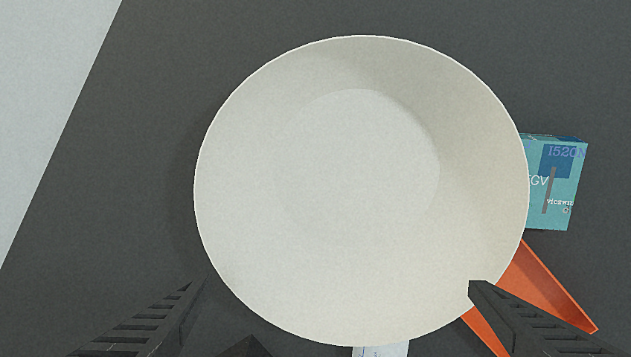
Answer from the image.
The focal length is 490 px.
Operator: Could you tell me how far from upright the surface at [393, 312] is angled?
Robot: Approximately 25 degrees.
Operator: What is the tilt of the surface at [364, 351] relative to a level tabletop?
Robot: Approximately 42 degrees.
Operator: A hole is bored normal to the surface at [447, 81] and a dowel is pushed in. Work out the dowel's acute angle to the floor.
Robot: Approximately 29 degrees.
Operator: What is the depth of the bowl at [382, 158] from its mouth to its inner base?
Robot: Approximately 3.3 in.
